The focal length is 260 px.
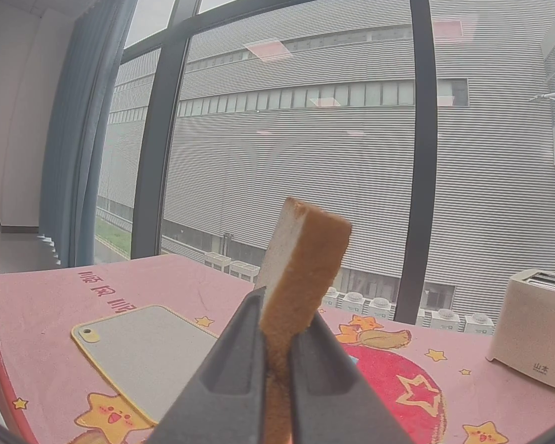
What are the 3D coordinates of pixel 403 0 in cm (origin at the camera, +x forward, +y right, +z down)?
(74.2, 53.5, -87.9)

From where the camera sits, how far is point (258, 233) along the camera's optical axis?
3.949ft

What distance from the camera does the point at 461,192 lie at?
0.734 metres

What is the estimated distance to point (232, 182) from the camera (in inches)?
49.34

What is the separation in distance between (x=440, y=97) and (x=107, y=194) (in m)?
2.234

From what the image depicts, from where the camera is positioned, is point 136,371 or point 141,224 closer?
point 136,371

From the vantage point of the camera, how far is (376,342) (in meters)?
0.466

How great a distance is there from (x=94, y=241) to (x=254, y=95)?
5.328ft

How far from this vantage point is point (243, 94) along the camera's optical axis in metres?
1.177

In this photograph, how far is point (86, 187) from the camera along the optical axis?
167.4 cm

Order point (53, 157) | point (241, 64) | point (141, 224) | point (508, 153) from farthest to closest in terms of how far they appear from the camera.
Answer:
1. point (53, 157)
2. point (141, 224)
3. point (241, 64)
4. point (508, 153)

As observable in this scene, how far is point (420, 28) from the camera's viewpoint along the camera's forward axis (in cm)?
63.1

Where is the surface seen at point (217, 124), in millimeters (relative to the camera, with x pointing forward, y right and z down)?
(1277, -319, -506)

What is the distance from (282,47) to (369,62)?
0.445 meters

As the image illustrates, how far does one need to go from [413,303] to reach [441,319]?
0.143m

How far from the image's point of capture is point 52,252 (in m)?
1.962

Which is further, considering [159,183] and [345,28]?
[159,183]

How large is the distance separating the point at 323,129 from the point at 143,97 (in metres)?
1.346

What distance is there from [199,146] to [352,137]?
849mm

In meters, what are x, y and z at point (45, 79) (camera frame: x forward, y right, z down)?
(2.139, -2.844, -1.527)

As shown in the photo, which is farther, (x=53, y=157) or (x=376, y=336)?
(x=53, y=157)

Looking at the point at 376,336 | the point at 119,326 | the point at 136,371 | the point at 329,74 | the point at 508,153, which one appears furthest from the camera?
the point at 329,74

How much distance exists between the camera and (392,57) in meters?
0.815
